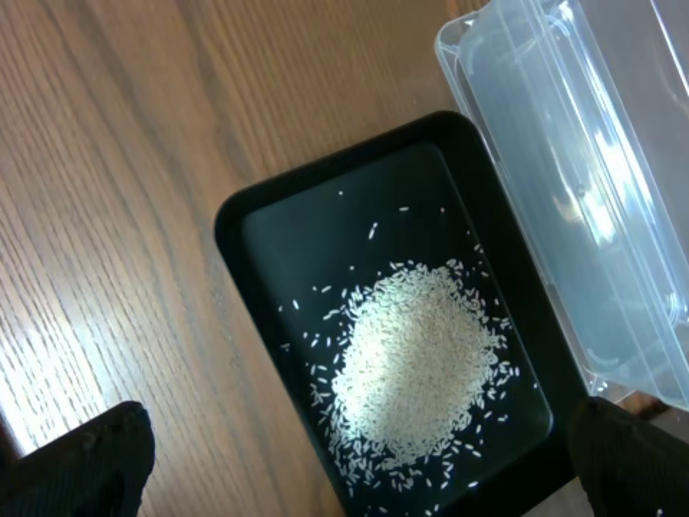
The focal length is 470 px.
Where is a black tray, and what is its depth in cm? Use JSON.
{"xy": [294, 223], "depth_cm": 31.1}
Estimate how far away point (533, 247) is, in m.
0.353
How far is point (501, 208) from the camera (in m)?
0.323
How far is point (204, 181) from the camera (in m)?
0.297
